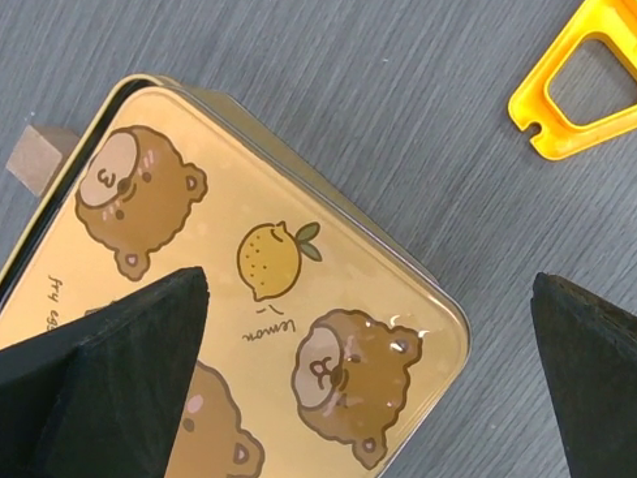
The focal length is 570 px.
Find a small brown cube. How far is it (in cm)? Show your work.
Location: (38, 154)
Edge pixels: (21, 181), (57, 126)
Apparent size = sqrt((57 - 21)^2 + (181 - 126)^2) = 66 px
Physical size ≈ 3.6 cm
Distance from the camera = focal length * physical size / apparent size = 570 * 3.6 / 66 = 31.1 cm
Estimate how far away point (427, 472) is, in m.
0.29
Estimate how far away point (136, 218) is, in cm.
24.6
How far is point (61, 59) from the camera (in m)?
0.34
